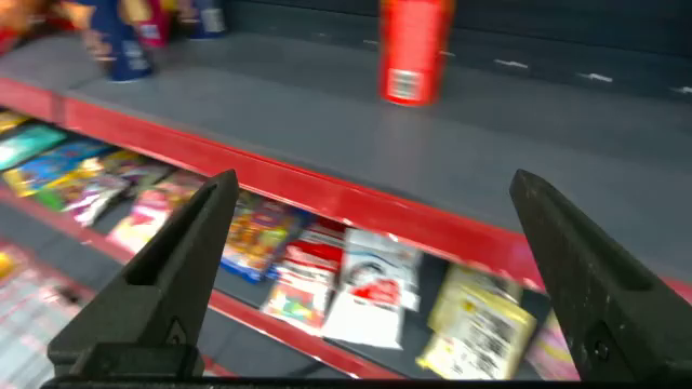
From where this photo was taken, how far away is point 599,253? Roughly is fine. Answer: 0.09 m
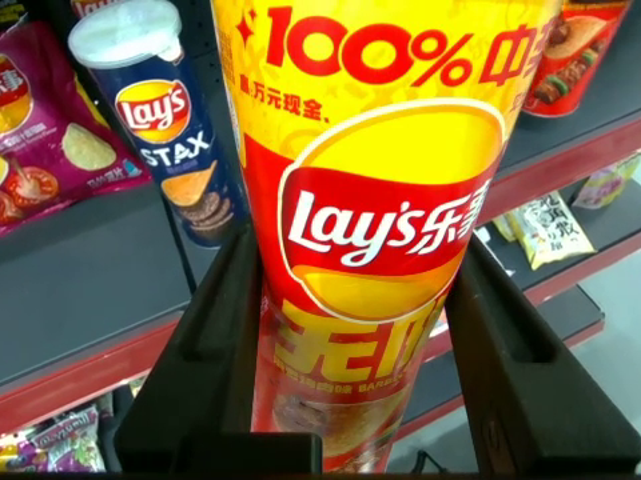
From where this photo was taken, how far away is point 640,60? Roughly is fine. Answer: 0.50 m
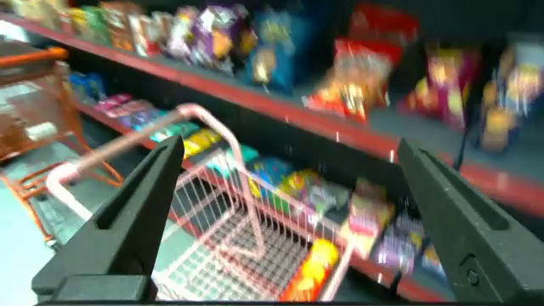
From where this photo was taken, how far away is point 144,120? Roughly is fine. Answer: 1.35 m
